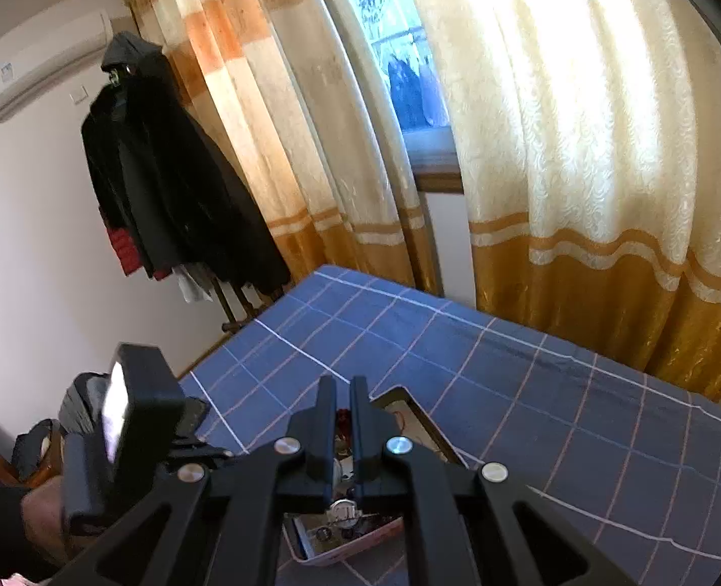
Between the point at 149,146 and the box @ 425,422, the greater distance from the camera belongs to the point at 149,146.
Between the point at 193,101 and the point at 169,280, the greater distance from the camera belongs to the point at 169,280.
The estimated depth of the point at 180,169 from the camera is 84.6 centimeters.
